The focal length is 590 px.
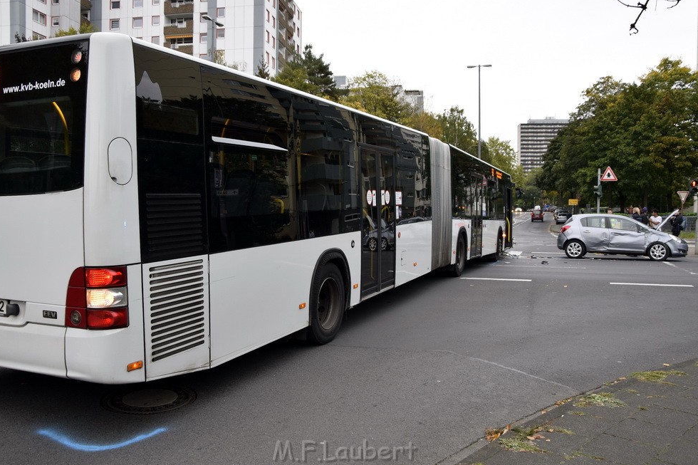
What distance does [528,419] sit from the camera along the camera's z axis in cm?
453

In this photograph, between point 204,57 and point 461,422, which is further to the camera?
point 204,57

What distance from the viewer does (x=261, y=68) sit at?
47439mm

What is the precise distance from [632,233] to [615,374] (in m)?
15.0

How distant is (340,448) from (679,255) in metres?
18.6

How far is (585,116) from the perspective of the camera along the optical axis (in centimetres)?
6432

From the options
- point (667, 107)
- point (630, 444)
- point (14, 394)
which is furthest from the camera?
point (667, 107)

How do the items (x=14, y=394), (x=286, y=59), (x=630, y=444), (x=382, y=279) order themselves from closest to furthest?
(x=630, y=444)
(x=14, y=394)
(x=382, y=279)
(x=286, y=59)

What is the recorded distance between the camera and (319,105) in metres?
6.93

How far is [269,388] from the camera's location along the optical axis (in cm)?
542

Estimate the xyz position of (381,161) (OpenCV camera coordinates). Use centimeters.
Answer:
(49, -107, 882)

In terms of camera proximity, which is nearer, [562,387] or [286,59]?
[562,387]

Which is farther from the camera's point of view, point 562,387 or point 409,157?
point 409,157

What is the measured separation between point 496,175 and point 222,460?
15.1 meters

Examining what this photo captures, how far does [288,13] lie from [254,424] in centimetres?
6861

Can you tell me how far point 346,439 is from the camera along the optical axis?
4.23 meters

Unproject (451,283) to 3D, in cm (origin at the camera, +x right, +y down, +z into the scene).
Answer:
(223, 111, 1275)

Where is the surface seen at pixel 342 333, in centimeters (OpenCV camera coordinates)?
(-9, 134, 776)

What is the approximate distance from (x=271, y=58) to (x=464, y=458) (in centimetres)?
6184

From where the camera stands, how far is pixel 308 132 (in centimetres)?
657

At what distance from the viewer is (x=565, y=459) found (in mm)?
3720

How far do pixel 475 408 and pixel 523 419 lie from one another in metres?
0.43

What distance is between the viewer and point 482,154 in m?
74.5
